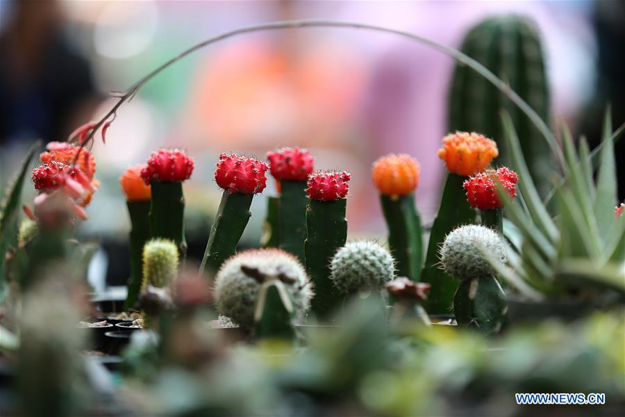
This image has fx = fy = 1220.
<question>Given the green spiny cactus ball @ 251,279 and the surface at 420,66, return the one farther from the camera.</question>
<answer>surface at 420,66</answer>
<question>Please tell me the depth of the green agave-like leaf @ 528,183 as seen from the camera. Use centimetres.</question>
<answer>63.0</answer>
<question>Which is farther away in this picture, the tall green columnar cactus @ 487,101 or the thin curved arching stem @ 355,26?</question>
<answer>tall green columnar cactus</answer>
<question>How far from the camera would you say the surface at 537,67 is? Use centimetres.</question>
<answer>127.4</answer>
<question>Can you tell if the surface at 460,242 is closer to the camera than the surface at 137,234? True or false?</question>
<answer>True.</answer>
